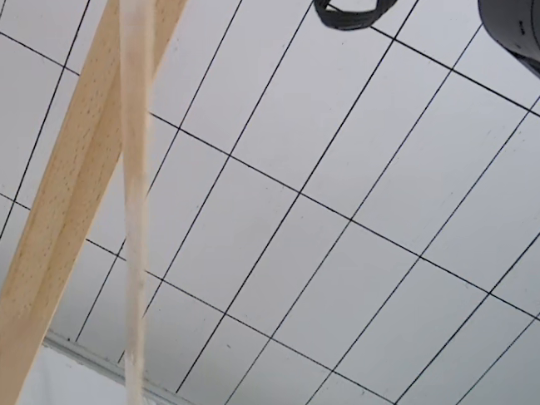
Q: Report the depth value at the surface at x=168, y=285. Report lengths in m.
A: approximately 0.627 m
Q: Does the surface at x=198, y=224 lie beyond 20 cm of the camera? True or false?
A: true
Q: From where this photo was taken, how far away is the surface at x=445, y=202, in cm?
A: approximately 60.6 cm
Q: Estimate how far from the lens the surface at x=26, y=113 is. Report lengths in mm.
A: approximately 535 mm
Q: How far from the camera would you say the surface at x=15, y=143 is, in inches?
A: approximately 21.5 in
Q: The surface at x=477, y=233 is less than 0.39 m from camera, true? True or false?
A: false
